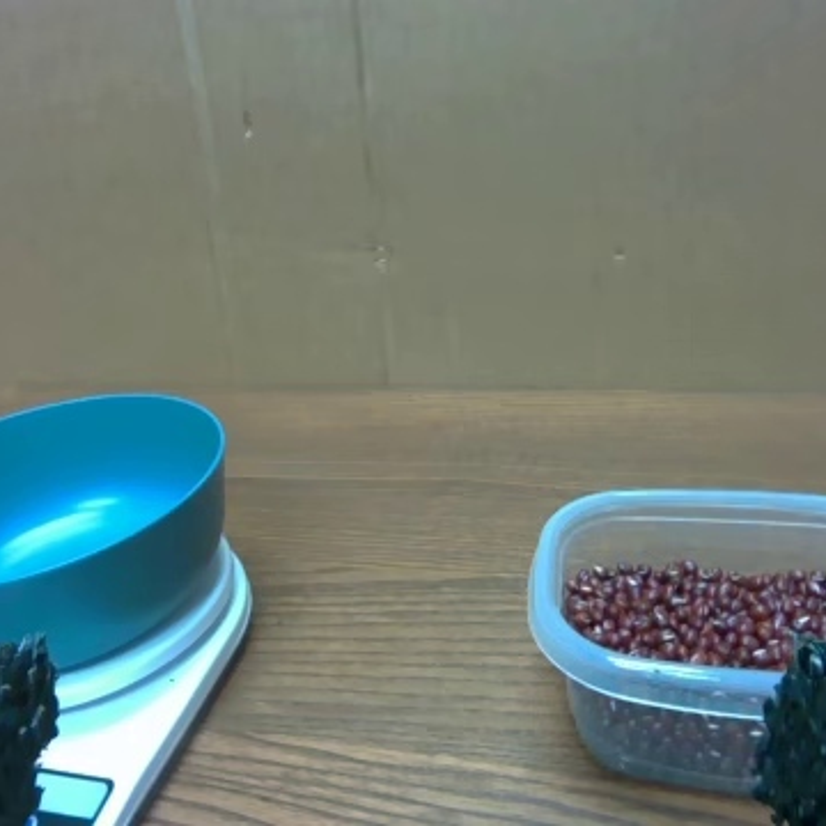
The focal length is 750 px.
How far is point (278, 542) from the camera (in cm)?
45.3
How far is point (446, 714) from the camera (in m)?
0.323
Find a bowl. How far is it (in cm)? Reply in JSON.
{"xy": [42, 528], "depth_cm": 39.7}
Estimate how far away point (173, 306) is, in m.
0.667
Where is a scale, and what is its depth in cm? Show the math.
Location: (134, 698)
Endpoints: (99, 663), (194, 723)
Size in the image = sqrt((194 - 99)^2 + (723 - 663)^2) = 112 px
Real size ≈ 4.7 cm
Depth = focal length * real size / size in the image = 750 * 4.7 / 112 = 31.5 cm
